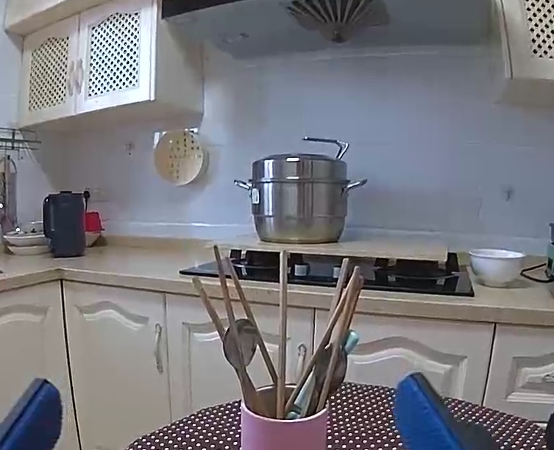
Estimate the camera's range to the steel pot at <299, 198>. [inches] 48.2
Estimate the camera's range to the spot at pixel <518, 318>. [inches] 32.6
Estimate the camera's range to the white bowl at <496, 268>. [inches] 39.7
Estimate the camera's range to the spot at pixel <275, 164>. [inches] 48.5
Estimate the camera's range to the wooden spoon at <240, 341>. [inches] 15.9
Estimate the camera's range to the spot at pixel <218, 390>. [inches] 43.5
